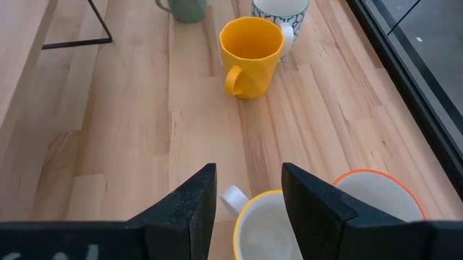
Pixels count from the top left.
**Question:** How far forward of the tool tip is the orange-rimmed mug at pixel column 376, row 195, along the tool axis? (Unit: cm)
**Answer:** 9.6

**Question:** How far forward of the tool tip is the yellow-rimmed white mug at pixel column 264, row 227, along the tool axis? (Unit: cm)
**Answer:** 9.6

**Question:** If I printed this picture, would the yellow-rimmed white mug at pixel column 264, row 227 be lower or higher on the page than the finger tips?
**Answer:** Lower

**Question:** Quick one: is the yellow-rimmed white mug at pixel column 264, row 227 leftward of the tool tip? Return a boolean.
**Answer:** False

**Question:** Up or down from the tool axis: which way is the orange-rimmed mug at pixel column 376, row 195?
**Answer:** down

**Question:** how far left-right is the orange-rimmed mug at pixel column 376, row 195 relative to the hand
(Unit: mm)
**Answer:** right 131

